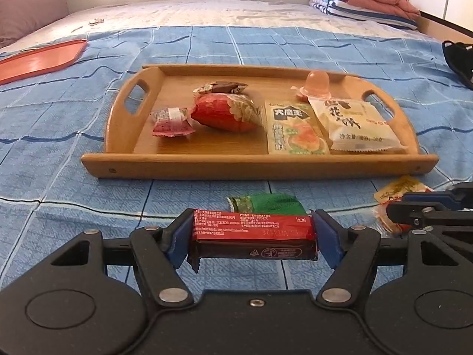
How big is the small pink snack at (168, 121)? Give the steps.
Real size ≈ 3.5 cm
Edge pixels: (154, 123), (188, 120)
Apparent size = √((188 - 154)² + (123 - 120)²) = 34 px
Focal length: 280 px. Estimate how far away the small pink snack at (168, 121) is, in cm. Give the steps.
Distance from the camera = focal length × real size / apparent size = 280 × 3.5 / 34 = 28.8 cm
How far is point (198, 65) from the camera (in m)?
0.420
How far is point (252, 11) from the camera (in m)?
1.108
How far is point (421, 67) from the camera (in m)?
0.606
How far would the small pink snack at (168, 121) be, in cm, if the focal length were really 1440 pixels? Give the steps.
Distance from the camera = focal length × real size / apparent size = 1440 × 3.5 / 34 = 148.2 cm
